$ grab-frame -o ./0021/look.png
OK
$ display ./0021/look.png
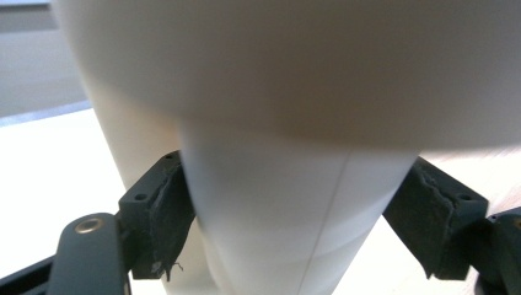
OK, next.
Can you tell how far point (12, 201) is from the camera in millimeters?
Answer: roughly 251 millimetres
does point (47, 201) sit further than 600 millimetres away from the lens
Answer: nope
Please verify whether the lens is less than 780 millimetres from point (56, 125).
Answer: yep
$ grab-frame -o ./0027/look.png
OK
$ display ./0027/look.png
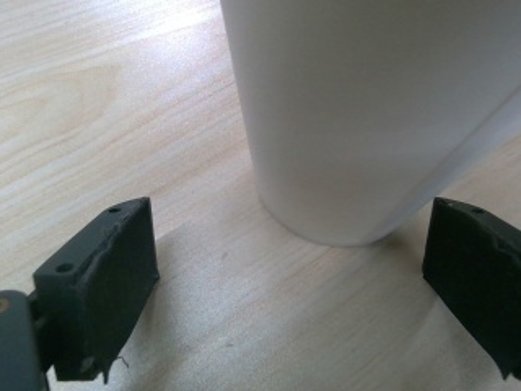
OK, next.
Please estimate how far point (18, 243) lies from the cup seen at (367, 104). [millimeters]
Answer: roughly 113 millimetres
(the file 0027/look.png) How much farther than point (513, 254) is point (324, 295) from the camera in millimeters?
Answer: roughly 39 millimetres
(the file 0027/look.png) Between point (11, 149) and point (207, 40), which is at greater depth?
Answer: point (207, 40)
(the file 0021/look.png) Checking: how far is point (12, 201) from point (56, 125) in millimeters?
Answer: roughly 149 millimetres
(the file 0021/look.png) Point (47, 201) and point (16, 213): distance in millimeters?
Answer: roughly 23 millimetres
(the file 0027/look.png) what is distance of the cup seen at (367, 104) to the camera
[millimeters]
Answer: roughly 57 millimetres
